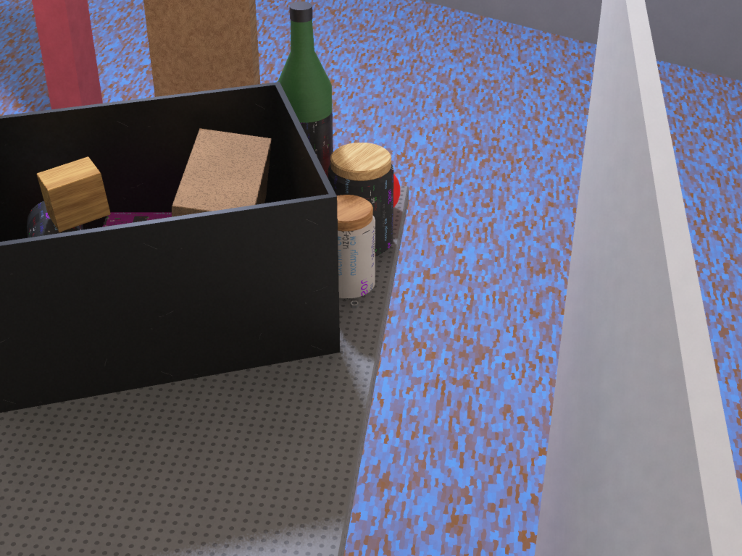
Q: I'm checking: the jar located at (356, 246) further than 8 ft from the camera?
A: no
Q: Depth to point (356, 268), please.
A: 4.7 ft
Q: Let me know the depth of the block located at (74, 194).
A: 4.3 ft
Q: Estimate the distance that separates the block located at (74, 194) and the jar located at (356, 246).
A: 1.1 ft
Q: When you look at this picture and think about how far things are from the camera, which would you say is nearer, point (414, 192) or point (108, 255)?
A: point (108, 255)
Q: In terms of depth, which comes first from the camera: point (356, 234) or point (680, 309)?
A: point (680, 309)
